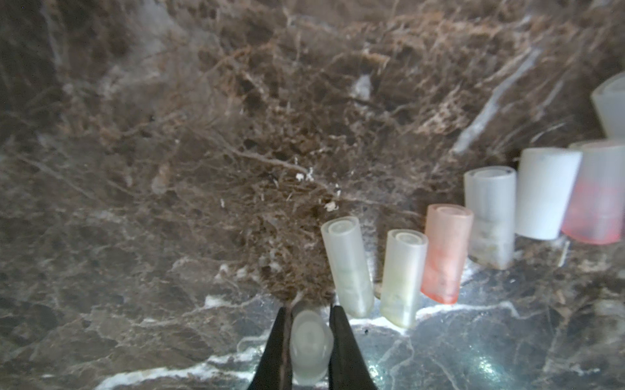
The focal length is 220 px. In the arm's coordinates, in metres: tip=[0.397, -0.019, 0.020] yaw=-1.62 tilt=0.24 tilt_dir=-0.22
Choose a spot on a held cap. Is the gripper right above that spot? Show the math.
Held cap: at (310, 348)
Going straight down, the gripper lands at: (309, 305)
Offset right in the picture: about 0.000 m
Offset up in the picture: about 0.010 m (as if seen from straight overhead; perspective puts the point's pixel below the landing spot)
Picture right, in the arm's axes = (cos(yaw), sin(yaw)) = (cos(-1.62), sin(-1.62)) = (-0.049, -0.999)
Picture up, in the arm's axes = (-sin(yaw), cos(yaw)) = (0.999, -0.049)
Move = offset right * picture right + offset up * picture up = 0.000 * (-0.049, -0.999) + 0.010 * (0.999, -0.049) = (0.010, 0.000) m
New position = tip + move = (0.397, -0.019) + (0.010, 0.000) = (0.407, -0.019) m
Length of the move = sqrt(0.010^2 + 0.000^2) = 0.010 m
Lined up (within 0.02 m)? 0.010 < 0.02, so yes
